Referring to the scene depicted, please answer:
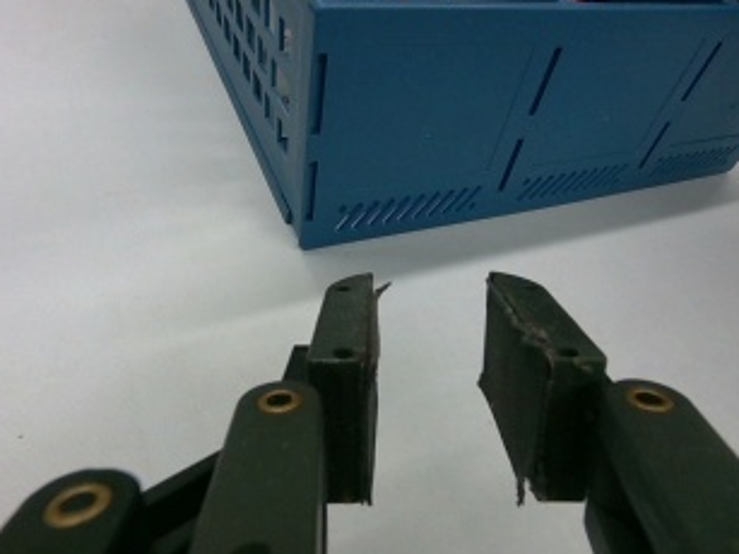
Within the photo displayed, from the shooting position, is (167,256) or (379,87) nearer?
(379,87)

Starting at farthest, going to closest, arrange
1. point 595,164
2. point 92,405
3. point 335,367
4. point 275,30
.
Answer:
point 595,164, point 275,30, point 92,405, point 335,367

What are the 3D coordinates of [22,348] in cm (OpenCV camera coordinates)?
(-10.2, 2.1, 15.7)

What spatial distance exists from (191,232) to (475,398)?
0.392ft

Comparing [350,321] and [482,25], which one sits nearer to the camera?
[350,321]

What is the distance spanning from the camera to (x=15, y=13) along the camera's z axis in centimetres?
28.7

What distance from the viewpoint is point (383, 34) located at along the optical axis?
0.476 feet

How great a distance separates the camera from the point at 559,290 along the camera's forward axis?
206 millimetres

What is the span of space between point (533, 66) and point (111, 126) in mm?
180

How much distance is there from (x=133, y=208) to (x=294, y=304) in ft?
0.251

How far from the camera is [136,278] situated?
0.589 ft

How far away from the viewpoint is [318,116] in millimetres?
159

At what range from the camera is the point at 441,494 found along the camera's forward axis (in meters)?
0.145

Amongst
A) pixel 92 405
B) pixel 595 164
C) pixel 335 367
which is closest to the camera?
pixel 335 367

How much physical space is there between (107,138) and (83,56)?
2.94 inches

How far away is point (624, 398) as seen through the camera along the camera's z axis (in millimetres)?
67

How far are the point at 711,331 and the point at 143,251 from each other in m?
0.220

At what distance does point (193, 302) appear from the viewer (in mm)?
176

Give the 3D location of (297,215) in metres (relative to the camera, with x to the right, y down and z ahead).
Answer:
(-0.026, -0.022, 0.191)

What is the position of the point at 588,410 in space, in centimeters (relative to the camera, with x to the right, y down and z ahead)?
(3.1, 1.9, 7.3)

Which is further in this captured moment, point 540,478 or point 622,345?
point 622,345

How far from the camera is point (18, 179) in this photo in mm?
204

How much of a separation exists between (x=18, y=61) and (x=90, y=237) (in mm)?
133
